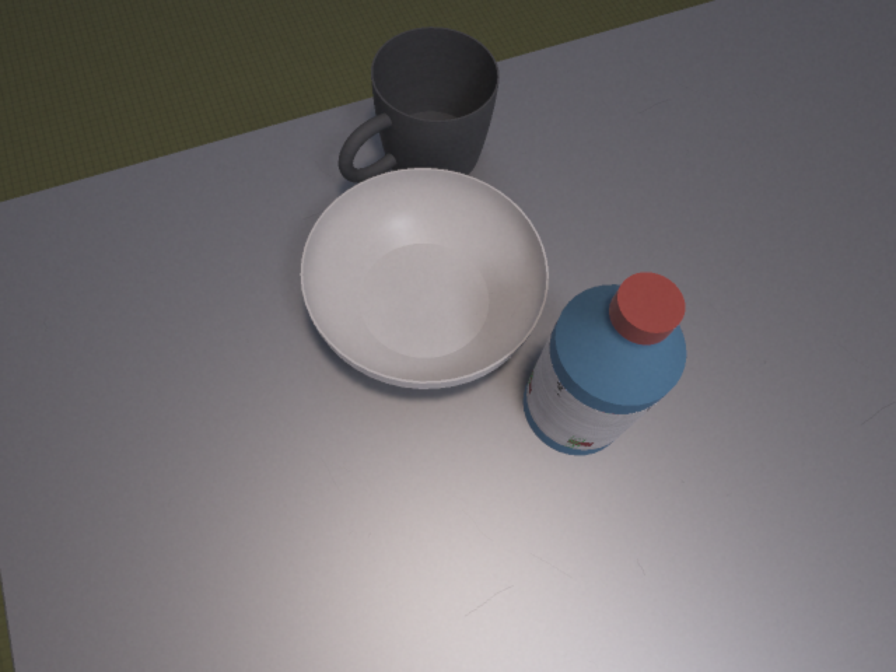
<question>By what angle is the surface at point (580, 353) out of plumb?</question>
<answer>35 degrees</answer>
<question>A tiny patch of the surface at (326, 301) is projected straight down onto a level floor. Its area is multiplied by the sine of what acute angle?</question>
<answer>46 degrees</answer>
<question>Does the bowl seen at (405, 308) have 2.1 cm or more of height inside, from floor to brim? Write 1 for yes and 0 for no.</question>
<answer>1</answer>
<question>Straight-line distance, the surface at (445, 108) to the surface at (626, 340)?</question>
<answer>29.0 cm</answer>
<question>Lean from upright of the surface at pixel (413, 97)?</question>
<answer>7 degrees</answer>
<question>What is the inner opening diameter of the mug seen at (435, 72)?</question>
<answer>8.3 cm</answer>
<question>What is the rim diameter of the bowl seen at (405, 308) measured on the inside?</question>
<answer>15.1 cm</answer>
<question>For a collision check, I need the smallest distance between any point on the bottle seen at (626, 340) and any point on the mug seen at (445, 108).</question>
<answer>15.0 cm</answer>
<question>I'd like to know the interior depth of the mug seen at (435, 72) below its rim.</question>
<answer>7.2 cm</answer>
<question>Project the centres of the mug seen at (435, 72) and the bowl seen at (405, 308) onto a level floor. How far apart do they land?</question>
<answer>13.3 cm</answer>
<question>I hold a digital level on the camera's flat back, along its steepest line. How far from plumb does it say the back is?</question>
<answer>65 degrees</answer>
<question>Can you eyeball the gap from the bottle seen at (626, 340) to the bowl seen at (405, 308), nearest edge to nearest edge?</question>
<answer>1.2 cm</answer>
